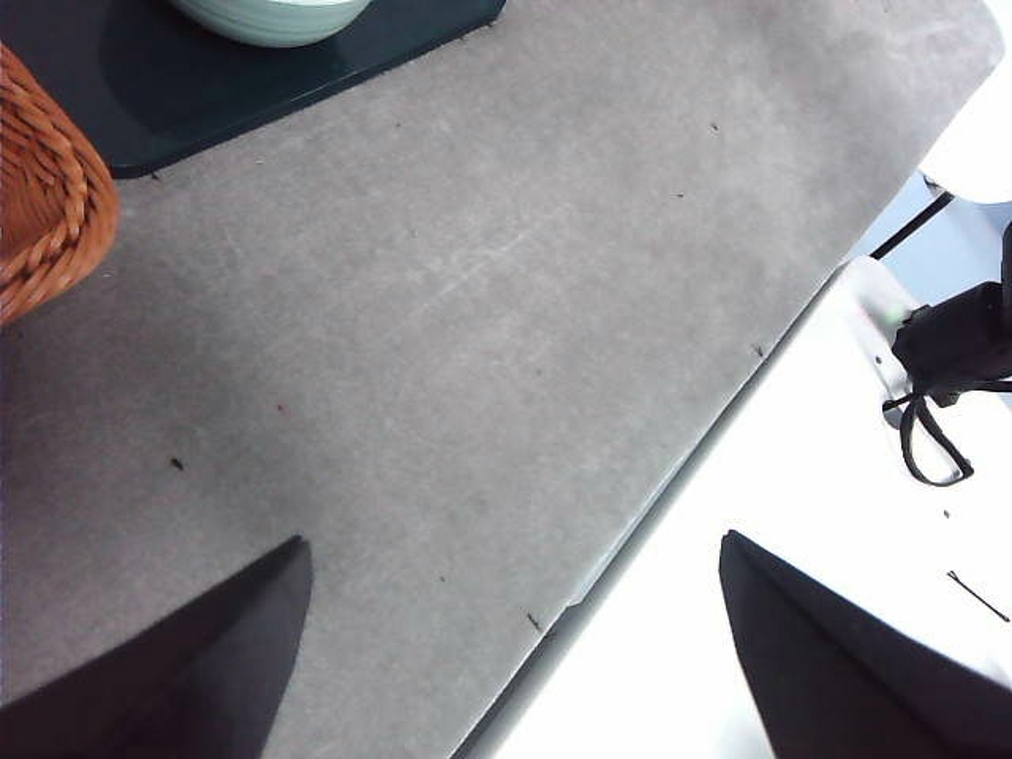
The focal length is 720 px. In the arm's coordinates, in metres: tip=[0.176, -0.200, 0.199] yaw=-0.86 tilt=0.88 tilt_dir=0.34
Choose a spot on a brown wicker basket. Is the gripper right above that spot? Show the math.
Brown wicker basket: at (57, 190)
Going straight down, the gripper lands at: (332, 645)
Offset right in the picture: about -0.110 m
Offset up in the picture: about 0.124 m
Picture right, in the arm's axes = (cos(yaw), sin(yaw)) = (cos(-0.86), sin(-0.86)) = (0.652, -0.758)
Picture up, in the arm's axes = (-sin(yaw), cos(yaw)) = (0.758, 0.652)
Move = offset right * picture right + offset up * picture up = -0.110 * (0.652, -0.758) + 0.124 * (0.758, 0.652) = (0.022, 0.164) m
Target = tip + move = (0.176, -0.200) + (0.022, 0.164) = (0.198, -0.036) m
Length of the move = sqrt(0.022^2 + 0.164^2) = 0.165 m
Lined up (within 0.02 m)? 0.165 >= 0.02, so no
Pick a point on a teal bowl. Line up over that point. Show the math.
Teal bowl: at (290, 32)
Going straight down, the gripper lands at: (332, 645)
Offset right in the picture: about -0.053 m
Offset up in the picture: about 0.240 m
Picture right, in the arm's axes = (cos(yaw), sin(yaw)) = (cos(-0.86), sin(-0.86)) = (0.652, -0.758)
Picture up, in the arm's axes = (-sin(yaw), cos(yaw)) = (0.758, 0.652)
Move = offset right * picture right + offset up * picture up = -0.053 * (0.652, -0.758) + 0.240 * (0.758, 0.652) = (0.147, 0.197) m
Target = tip + move = (0.176, -0.200) + (0.147, 0.197) = (0.323, -0.003) m
Length of the move = sqrt(0.147^2 + 0.197^2) = 0.246 m
Lined up before moving (within 0.02 m)? 0.246 >= 0.02, so no
